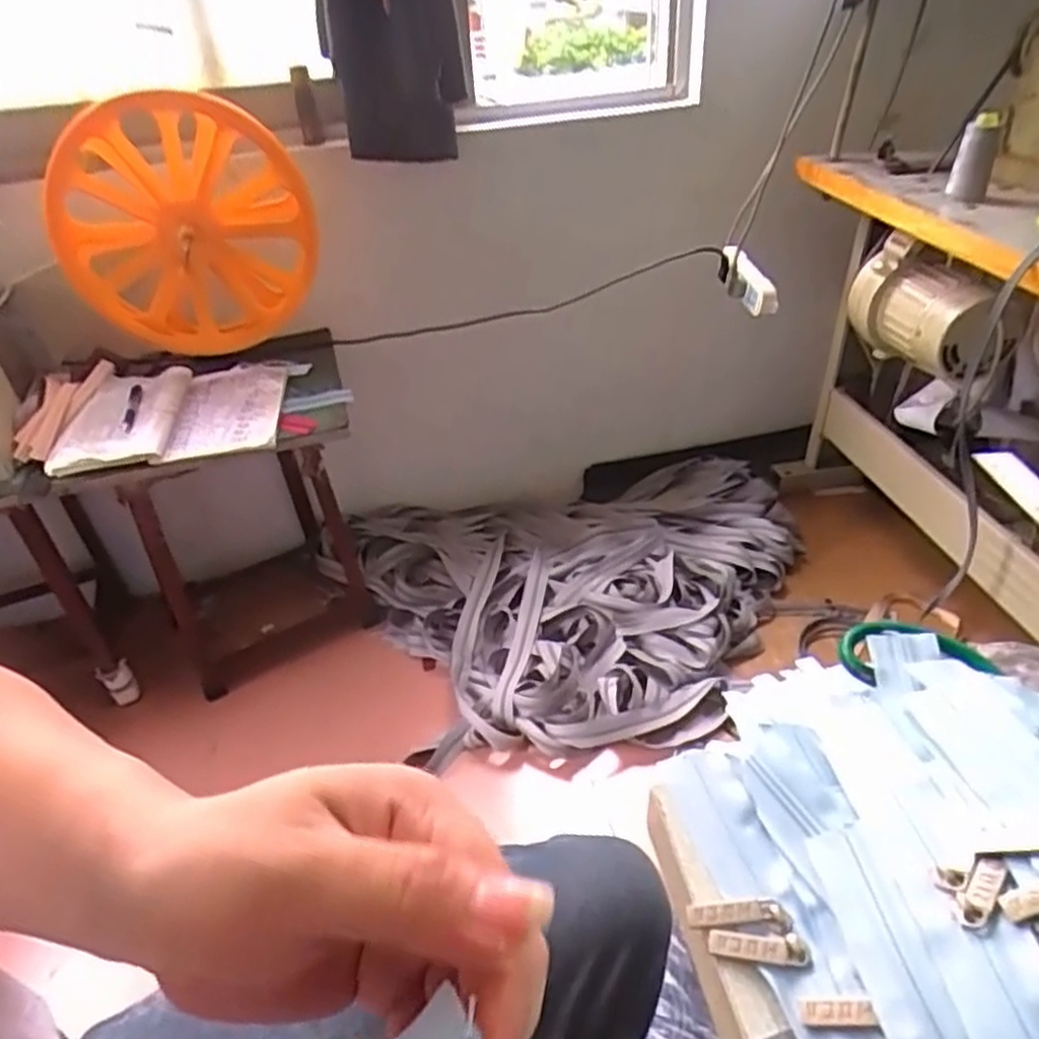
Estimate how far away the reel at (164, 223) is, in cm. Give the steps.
Endpoints: (45, 224), (317, 224)
Actual size ≈ 39.7 cm
Apparent size = 317 - 45 = 272 px
Focal length ≈ 750 px
Distance from the camera = focal length * actual size / apparent size = 750 * 39.7 / 272 = 109.5 cm
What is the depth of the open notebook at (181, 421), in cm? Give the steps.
Endpoints: (62, 432), (282, 403)
Actual size ≈ 33.2 cm
Apparent size = sqrt((282 - 62)^2 + (432 - 403)^2) = 222 px
Distance from the camera = focal length * actual size / apparent size = 750 * 33.2 / 222 = 112.2 cm
